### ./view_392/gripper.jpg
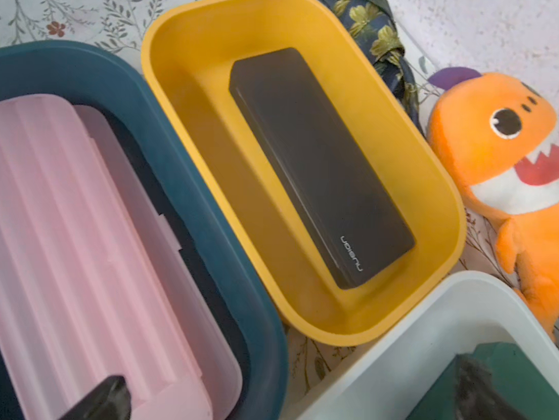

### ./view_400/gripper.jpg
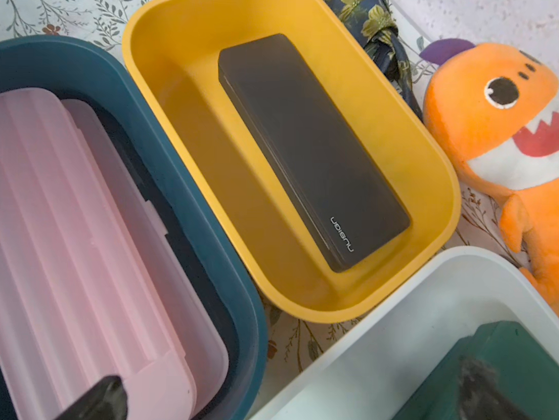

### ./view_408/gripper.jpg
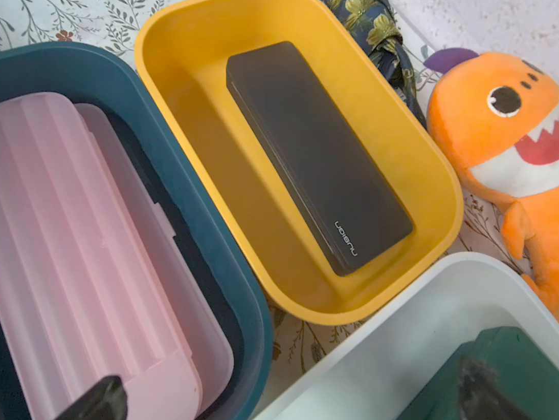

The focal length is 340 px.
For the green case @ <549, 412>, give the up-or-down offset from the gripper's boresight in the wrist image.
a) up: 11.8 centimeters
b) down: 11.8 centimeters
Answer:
b) down: 11.8 centimeters
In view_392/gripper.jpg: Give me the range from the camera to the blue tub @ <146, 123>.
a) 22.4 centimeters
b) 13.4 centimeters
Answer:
a) 22.4 centimeters
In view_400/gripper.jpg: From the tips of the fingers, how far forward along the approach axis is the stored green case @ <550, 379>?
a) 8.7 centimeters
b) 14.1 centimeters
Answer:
a) 8.7 centimeters
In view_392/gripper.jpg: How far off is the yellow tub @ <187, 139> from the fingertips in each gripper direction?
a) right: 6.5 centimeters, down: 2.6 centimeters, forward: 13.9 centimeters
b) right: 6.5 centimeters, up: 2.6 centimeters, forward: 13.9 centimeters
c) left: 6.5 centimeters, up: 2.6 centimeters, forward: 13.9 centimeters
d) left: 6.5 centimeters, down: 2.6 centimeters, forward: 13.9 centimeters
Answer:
c) left: 6.5 centimeters, up: 2.6 centimeters, forward: 13.9 centimeters
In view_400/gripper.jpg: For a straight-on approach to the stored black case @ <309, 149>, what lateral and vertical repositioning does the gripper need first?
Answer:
right: 1.1 centimeters, up: 0.1 centimeters
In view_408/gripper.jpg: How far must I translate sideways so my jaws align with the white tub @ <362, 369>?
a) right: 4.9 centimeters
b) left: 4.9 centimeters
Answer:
a) right: 4.9 centimeters
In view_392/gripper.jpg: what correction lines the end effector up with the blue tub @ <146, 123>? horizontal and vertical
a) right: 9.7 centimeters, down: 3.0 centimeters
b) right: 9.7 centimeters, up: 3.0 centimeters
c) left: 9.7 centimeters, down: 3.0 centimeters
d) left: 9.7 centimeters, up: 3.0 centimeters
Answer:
d) left: 9.7 centimeters, up: 3.0 centimeters
